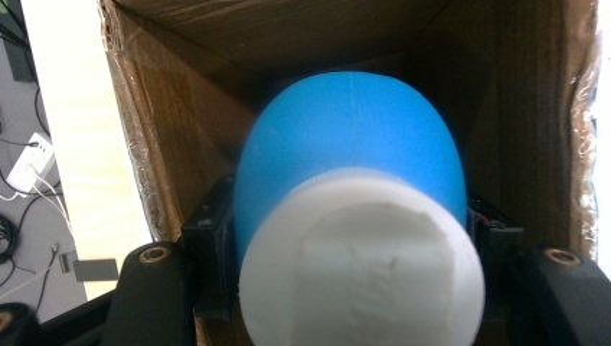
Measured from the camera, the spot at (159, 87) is 87 millimetres away.
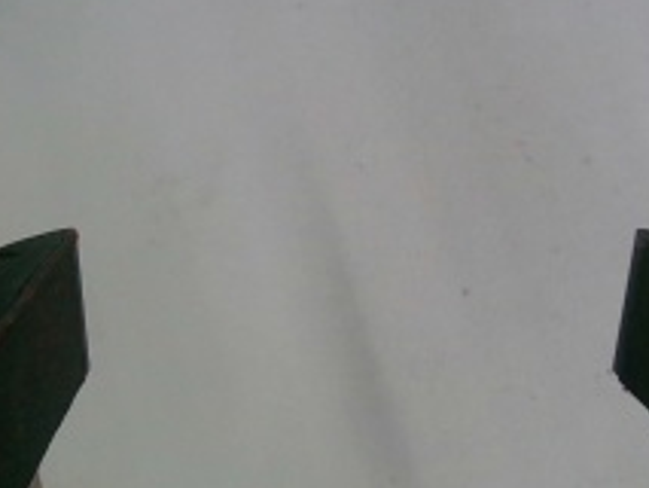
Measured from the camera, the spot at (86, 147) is 241 millimetres away.
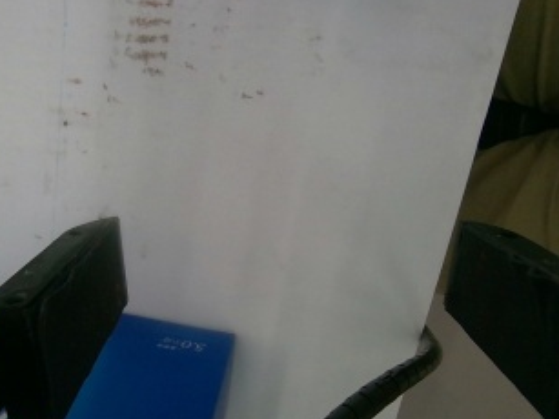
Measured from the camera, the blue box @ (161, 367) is 259 millimetres away.
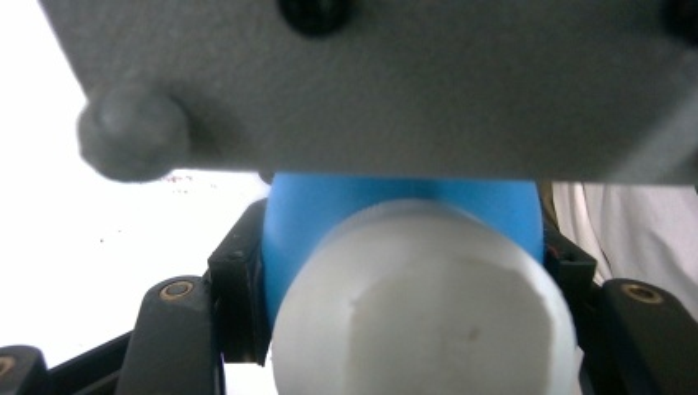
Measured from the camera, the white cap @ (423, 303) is 53 millimetres away.
